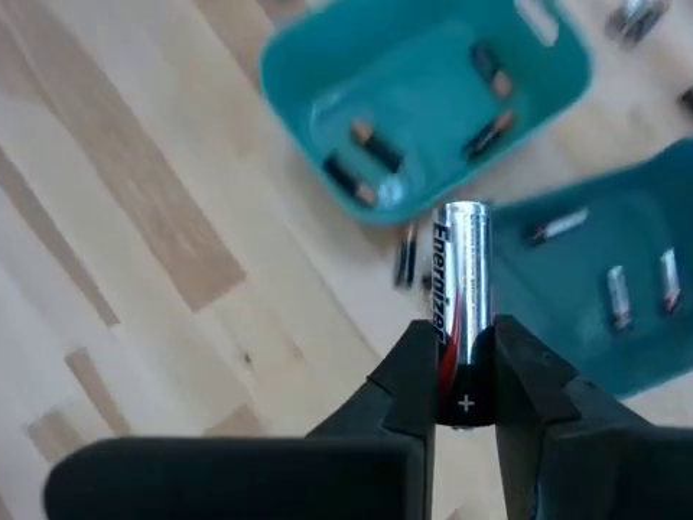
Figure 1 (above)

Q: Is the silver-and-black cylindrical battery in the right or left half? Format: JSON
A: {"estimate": "right"}
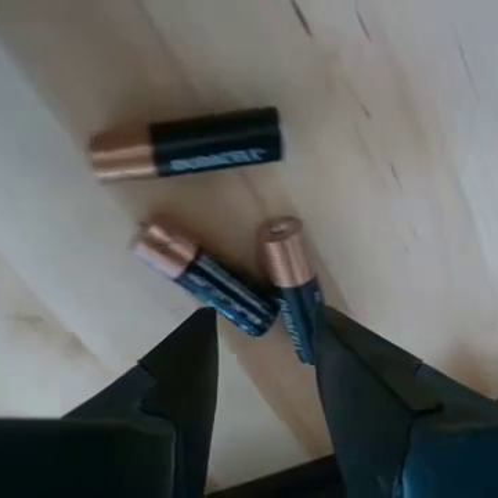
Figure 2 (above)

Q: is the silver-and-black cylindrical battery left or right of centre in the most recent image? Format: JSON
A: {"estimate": "left"}
